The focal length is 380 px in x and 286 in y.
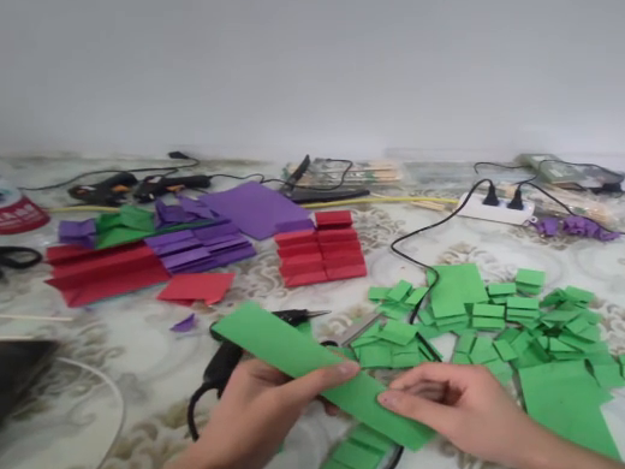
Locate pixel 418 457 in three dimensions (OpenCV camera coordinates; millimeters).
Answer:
(86, 262, 306)

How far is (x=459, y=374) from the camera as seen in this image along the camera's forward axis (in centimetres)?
27.2

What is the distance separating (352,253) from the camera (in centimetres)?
55.1

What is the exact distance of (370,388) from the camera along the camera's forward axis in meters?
0.30

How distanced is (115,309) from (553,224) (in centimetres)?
62.1

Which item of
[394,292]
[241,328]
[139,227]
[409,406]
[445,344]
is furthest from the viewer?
[139,227]

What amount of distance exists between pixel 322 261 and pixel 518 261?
28.3cm

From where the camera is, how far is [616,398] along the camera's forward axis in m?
0.30

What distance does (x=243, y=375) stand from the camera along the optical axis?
31.2 cm

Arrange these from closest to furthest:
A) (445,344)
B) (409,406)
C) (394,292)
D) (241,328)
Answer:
(409,406) < (241,328) < (445,344) < (394,292)

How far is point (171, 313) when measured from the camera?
0.54 m

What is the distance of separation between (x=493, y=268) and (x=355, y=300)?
0.682 ft

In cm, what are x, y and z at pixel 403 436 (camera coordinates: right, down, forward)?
(6.7, 21.6, 28.5)

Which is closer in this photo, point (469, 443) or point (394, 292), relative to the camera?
point (469, 443)

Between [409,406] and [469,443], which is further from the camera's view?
[409,406]

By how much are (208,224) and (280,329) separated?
355mm

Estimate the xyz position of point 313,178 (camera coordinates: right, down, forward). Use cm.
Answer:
(0.8, -13.3, 75.6)

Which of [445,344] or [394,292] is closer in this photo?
[445,344]

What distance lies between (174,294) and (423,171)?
1.796 feet

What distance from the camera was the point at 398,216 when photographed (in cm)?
66.2

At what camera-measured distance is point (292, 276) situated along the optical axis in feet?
1.74

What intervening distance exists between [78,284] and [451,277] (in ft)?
1.49

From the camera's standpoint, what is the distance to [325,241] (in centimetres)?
57.5
